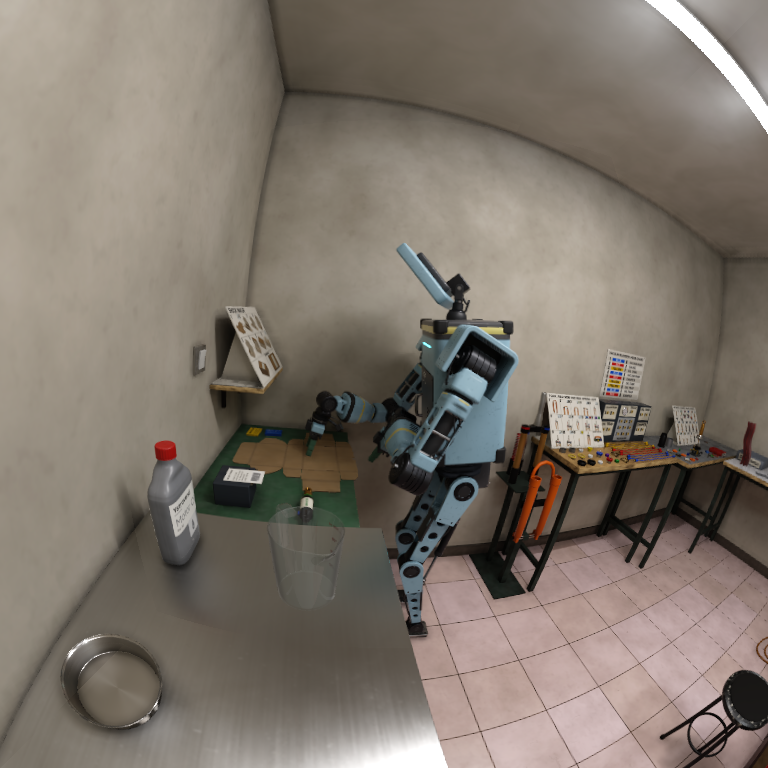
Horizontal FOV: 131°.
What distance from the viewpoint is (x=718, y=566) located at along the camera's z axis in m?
1.387

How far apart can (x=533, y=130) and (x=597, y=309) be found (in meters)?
1.084

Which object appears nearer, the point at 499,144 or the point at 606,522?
the point at 499,144

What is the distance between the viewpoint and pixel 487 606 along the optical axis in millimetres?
1442

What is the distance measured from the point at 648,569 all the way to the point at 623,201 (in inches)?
98.09

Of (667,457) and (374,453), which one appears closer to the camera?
(374,453)

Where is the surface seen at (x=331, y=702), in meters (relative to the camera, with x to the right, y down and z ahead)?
(-0.068, 0.410, 0.291)

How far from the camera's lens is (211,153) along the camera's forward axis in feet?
2.292

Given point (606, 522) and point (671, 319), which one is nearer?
point (671, 319)

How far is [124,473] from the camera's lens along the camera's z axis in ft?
1.692

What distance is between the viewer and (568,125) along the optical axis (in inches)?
45.20

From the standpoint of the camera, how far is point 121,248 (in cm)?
44.0

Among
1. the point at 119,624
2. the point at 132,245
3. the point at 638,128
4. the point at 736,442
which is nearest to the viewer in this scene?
the point at 119,624

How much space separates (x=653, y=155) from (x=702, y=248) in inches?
54.68

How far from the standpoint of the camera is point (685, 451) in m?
1.639

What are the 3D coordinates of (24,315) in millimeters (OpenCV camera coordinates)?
(-451, -86, 240)

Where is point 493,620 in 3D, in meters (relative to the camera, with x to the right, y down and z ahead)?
(0.552, 1.192, 1.340)

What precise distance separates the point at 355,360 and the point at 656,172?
6.806 feet

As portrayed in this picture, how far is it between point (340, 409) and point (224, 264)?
697 millimetres

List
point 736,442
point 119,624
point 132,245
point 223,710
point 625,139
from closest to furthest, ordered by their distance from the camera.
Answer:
point 223,710
point 119,624
point 132,245
point 625,139
point 736,442

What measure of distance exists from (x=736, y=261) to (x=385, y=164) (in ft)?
10.382

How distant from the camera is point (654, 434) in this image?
1.985m

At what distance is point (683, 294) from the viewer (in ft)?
5.832
